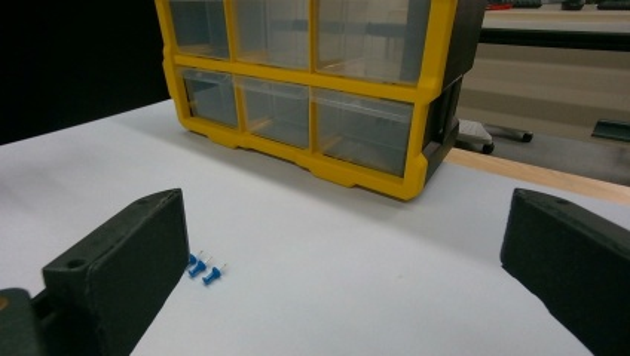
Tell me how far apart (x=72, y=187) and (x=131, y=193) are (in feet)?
0.267

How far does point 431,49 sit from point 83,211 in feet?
1.230

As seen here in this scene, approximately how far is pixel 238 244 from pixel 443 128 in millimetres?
245

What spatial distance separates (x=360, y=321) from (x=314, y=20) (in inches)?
10.87

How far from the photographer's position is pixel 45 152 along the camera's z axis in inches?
18.49

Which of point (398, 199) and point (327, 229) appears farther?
point (398, 199)

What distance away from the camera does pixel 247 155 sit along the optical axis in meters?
0.451

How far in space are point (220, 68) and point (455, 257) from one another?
1.155 feet

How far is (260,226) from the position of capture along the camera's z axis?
1.028 feet

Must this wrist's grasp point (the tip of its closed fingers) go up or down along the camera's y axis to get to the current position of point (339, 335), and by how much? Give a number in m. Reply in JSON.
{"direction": "down", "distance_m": 0.098}

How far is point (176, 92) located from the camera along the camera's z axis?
49.2 cm

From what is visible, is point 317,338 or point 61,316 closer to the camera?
point 61,316

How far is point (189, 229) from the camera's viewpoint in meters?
0.310

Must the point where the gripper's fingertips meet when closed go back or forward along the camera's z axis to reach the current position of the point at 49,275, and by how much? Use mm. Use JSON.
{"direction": "back", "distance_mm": 57}

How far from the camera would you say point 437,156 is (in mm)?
352

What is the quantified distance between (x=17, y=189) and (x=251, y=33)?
332 millimetres

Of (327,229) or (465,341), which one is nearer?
(465,341)

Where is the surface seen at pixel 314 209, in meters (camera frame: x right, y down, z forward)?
(0.000, 0.033, 0.335)

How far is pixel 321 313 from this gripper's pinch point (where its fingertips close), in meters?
0.145

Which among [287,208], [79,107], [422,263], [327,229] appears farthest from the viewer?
[79,107]

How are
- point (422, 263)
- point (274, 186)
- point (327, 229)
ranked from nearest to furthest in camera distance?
point (422, 263) < point (327, 229) < point (274, 186)

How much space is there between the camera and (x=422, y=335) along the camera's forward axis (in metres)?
0.210

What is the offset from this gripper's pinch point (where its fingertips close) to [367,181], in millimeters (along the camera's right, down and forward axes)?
(49, -2, 236)

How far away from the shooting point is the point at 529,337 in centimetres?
20.8

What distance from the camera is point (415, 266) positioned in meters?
0.264

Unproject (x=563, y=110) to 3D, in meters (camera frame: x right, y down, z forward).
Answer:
(0.913, -0.247, 1.170)

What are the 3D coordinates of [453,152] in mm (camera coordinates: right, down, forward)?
(209, -39, 483)
